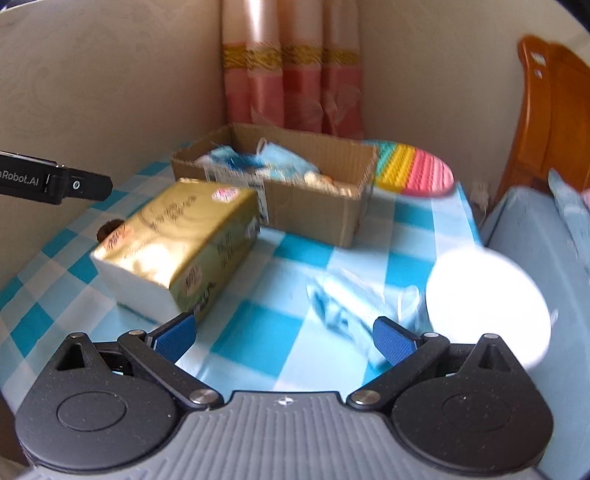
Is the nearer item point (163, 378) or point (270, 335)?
point (163, 378)

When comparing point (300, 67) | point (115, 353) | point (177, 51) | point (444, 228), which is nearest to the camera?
point (115, 353)

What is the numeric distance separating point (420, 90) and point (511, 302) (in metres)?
1.038

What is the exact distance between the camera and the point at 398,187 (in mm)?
364

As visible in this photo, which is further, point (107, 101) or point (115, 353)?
point (107, 101)

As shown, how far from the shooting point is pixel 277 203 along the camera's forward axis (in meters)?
0.270

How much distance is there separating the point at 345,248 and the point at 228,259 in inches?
4.61

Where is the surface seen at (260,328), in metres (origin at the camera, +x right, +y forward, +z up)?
(-0.018, 0.207, -0.058)

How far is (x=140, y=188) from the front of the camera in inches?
15.66

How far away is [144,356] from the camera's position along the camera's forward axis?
71 mm

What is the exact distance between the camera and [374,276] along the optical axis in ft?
0.810

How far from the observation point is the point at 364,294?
187mm

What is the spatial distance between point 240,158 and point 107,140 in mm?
248

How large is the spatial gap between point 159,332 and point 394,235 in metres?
0.268

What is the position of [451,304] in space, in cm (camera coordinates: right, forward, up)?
(9.5, 13.4, -2.9)

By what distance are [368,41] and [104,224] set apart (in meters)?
1.063

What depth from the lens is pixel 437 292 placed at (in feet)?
0.473

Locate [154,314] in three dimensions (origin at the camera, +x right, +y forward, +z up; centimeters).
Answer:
(-10.3, 19.7, -4.8)

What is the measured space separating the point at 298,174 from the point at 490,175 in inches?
41.26

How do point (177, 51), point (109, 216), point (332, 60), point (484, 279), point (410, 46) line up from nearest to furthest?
point (484, 279) < point (109, 216) < point (177, 51) < point (332, 60) < point (410, 46)

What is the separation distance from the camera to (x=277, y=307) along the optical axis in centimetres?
22.2

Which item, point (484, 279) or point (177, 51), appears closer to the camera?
point (484, 279)

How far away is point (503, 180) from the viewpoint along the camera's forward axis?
0.780m
